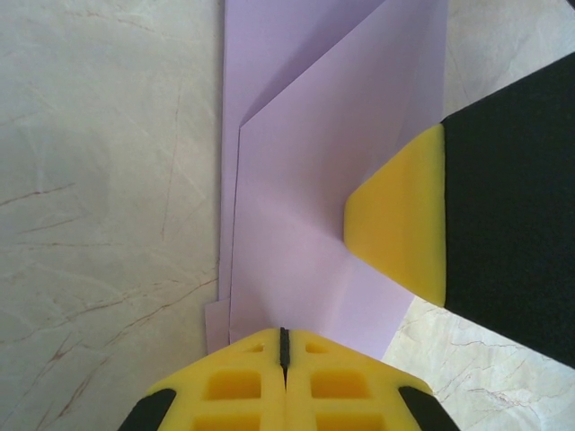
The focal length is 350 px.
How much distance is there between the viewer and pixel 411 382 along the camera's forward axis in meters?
0.06

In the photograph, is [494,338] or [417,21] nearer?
[417,21]

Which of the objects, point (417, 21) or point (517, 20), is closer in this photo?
point (417, 21)

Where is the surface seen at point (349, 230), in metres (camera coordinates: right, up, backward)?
(0.020, -0.004, -0.105)

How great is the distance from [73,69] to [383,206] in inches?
2.79

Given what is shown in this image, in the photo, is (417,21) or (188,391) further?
(417,21)

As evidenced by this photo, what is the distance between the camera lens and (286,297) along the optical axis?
103 millimetres

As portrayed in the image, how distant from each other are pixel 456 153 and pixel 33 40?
8.1 cm

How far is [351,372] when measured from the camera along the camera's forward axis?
7.0 centimetres

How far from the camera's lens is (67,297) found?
7.1cm

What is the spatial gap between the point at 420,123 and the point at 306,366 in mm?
102

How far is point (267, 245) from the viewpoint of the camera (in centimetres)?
9.8

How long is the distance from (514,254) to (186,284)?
0.07 m

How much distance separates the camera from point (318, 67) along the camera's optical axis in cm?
10.4

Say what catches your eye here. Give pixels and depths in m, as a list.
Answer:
- paper plane (305, 224): 0.105 m
- table (108, 224): 0.074 m
- part-folded lavender paper (296, 197): 0.102 m

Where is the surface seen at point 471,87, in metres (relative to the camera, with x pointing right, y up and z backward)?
(0.080, 0.055, -0.149)

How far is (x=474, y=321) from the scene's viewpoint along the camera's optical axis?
62mm

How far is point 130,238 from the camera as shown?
3.02 inches
